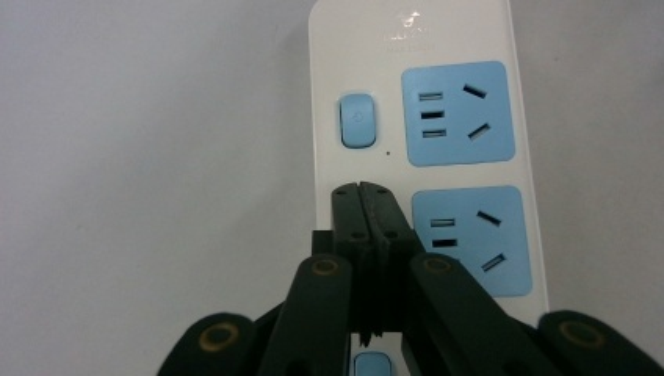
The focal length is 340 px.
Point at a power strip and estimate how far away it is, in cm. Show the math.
Position in the image: (418, 101)
Edges: (316, 166), (529, 158)
Apparent size = sqrt((529 - 316)^2 + (166 - 158)^2) = 213 px
Physical size ≈ 6.8 cm
Depth = focal length * physical size / apparent size = 340 * 6.8 / 213 = 10.9 cm
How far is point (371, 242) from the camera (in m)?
0.076
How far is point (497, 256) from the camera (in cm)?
10.3
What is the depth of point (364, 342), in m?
0.078
